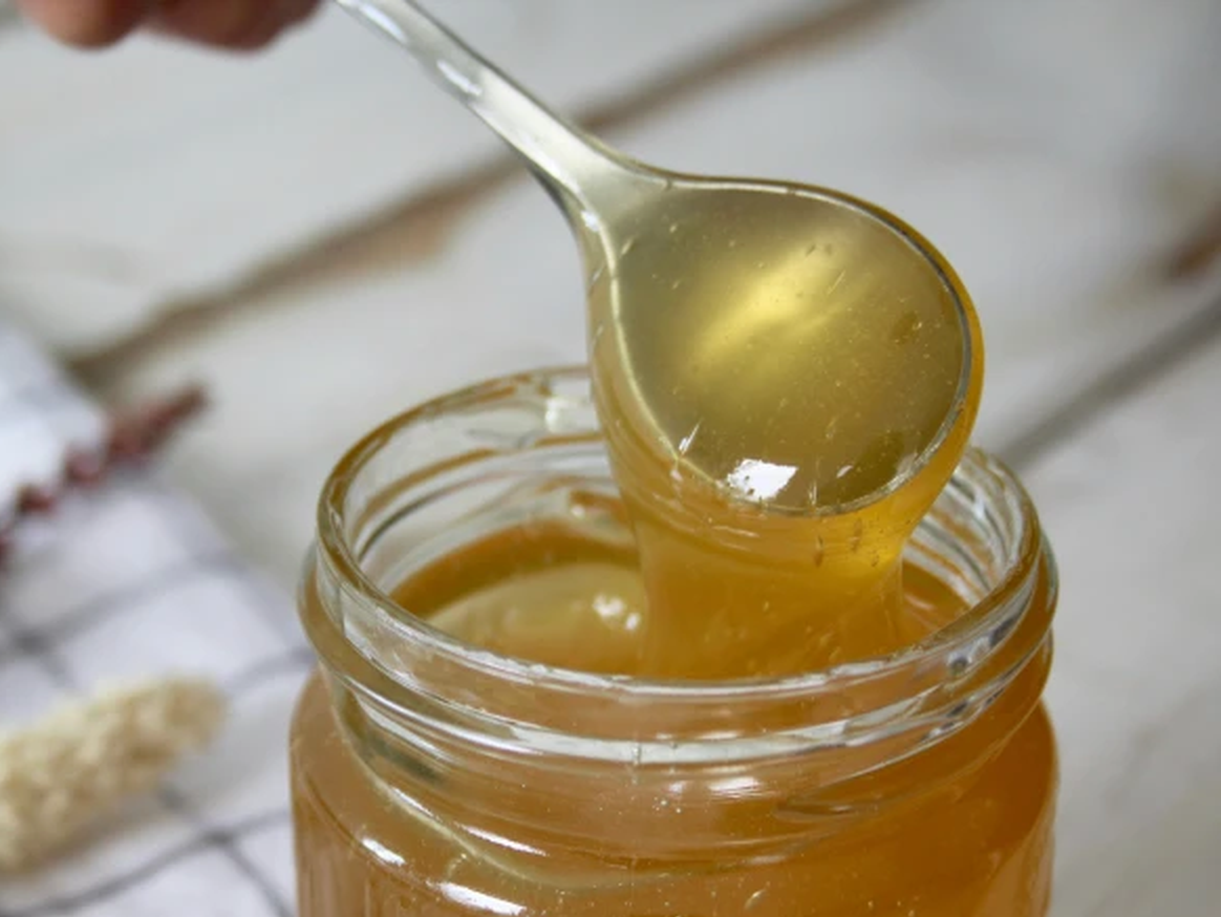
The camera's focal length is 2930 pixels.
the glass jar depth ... 26.2 cm.
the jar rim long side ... 6.8 cm.
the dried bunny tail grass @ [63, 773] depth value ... 35.9 cm.
